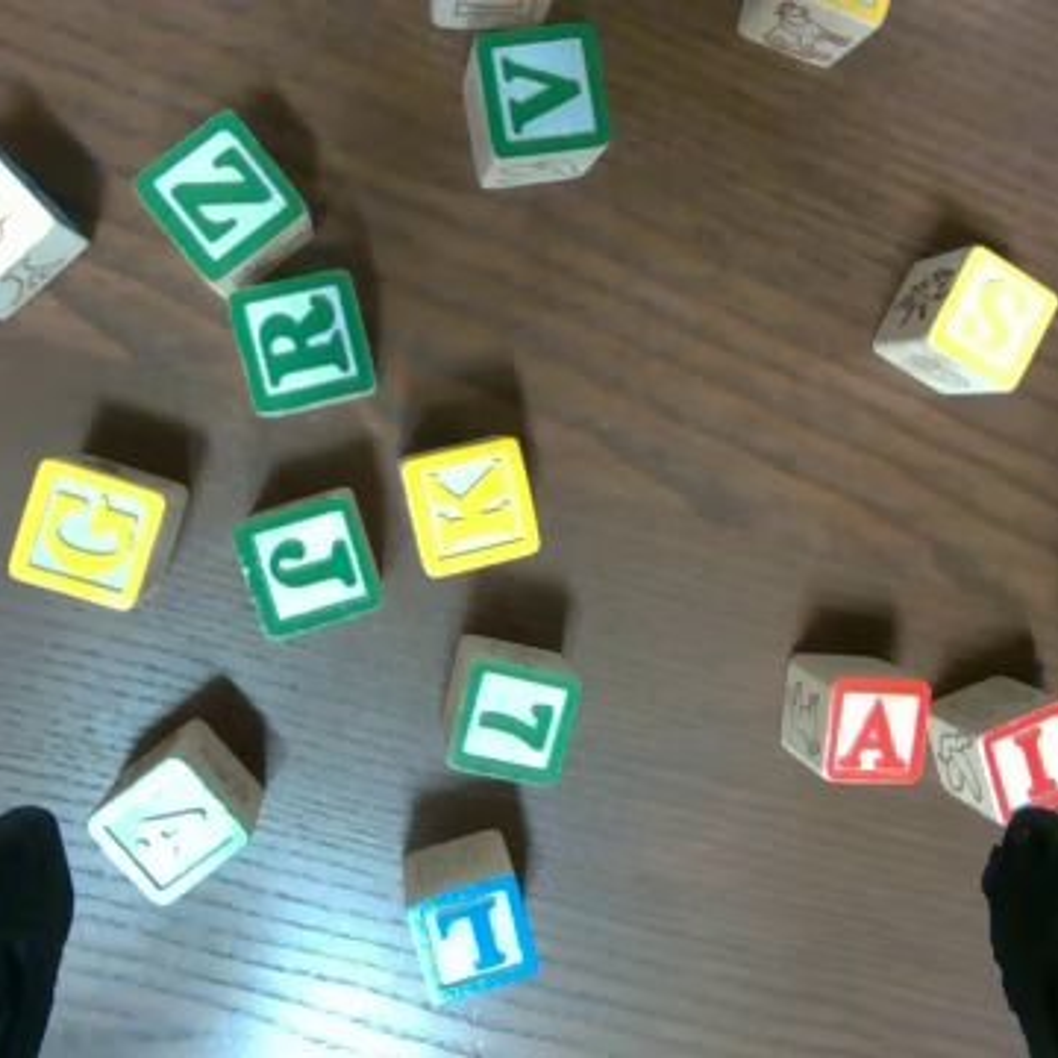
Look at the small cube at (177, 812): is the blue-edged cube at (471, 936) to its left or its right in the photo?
right

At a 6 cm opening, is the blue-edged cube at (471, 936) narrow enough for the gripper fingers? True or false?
true

